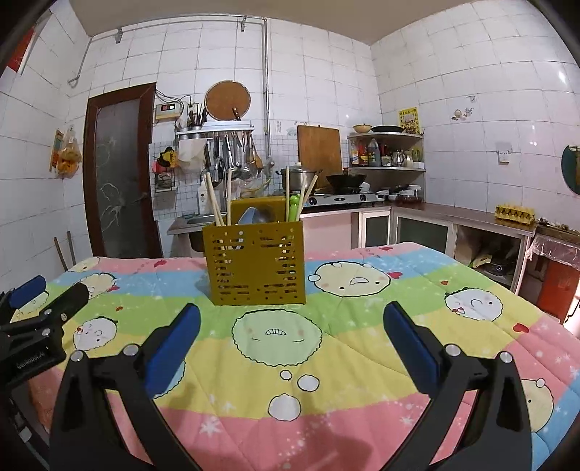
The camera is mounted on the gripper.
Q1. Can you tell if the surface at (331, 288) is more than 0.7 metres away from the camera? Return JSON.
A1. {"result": false}

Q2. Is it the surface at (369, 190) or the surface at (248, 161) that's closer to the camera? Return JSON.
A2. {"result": "surface at (248, 161)"}

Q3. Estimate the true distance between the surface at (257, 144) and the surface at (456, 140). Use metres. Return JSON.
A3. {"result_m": 1.70}

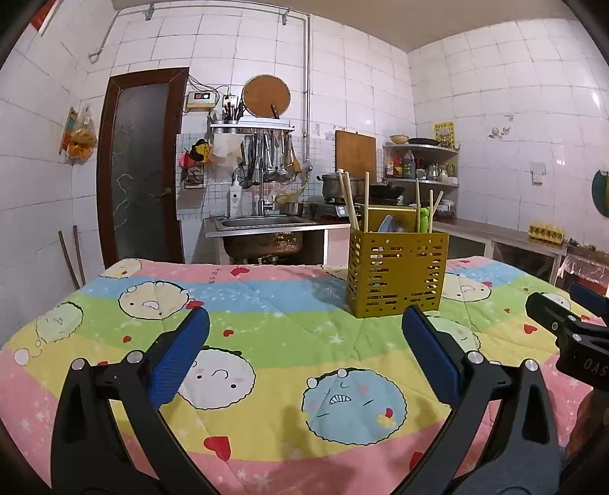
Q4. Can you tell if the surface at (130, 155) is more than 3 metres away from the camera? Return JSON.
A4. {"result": false}

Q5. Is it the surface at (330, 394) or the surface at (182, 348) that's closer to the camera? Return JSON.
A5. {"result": "surface at (182, 348)"}

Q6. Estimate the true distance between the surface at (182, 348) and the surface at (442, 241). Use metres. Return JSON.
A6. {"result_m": 0.36}

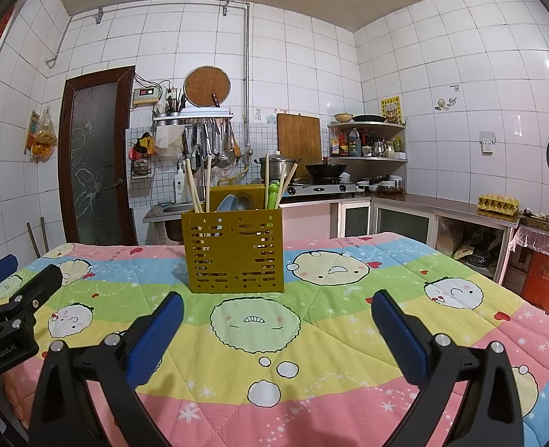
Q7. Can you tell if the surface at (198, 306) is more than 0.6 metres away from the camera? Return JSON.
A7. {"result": false}

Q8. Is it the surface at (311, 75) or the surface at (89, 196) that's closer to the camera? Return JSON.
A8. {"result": "surface at (89, 196)"}

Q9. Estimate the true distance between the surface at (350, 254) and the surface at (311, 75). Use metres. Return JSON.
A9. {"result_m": 2.06}

